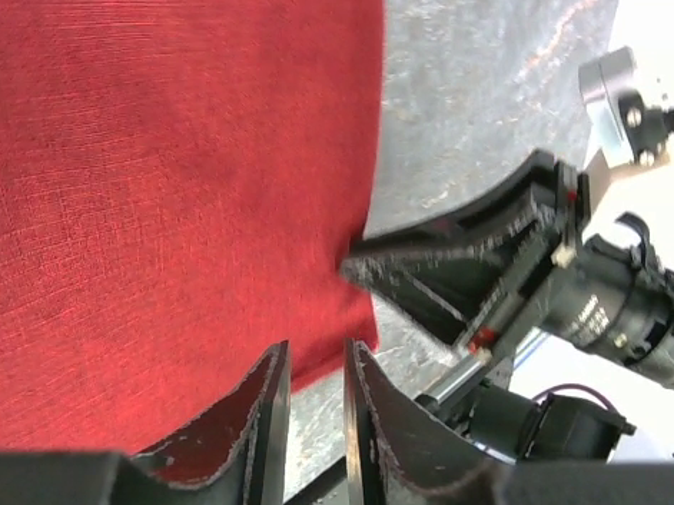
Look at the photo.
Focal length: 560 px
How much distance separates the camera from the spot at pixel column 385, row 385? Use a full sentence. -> Measured from the camera, the spot at pixel column 385, row 385 is 111 millimeters away.
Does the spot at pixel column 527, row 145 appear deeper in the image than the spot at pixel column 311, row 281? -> Yes
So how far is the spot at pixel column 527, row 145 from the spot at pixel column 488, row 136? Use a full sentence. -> In the real scene, the spot at pixel column 527, row 145 and the spot at pixel column 488, row 136 are separated by 91 millimeters, point to point.
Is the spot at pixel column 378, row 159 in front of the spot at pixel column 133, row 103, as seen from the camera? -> No
